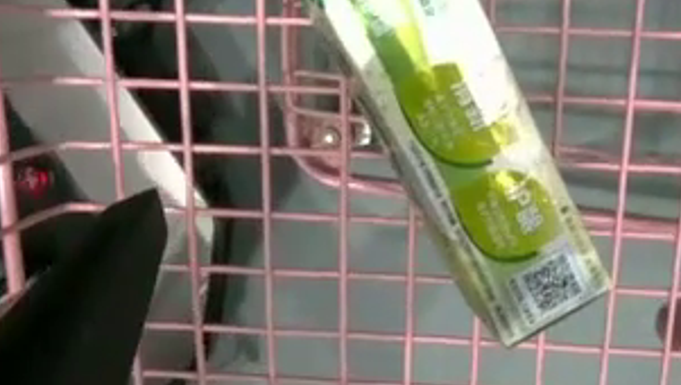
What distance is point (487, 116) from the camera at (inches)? about 8.0 in
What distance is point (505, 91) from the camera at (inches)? about 8.0 in
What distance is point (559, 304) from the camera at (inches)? about 8.6 in
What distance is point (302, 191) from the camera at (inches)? about 34.9 in
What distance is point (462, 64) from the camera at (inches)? about 7.9 in
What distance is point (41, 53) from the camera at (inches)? about 26.1 in
